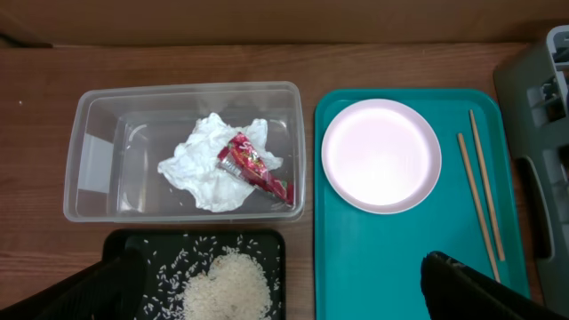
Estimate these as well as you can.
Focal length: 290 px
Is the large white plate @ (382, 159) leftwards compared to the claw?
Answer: No
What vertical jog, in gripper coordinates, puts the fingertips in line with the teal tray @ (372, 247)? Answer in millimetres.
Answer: 243 mm down
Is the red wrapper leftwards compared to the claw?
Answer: Yes
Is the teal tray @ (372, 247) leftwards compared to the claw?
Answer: No
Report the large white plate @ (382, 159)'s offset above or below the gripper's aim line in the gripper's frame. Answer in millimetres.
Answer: 134 mm down
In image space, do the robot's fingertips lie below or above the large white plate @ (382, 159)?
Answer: Below
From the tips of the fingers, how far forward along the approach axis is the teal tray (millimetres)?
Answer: 269 mm
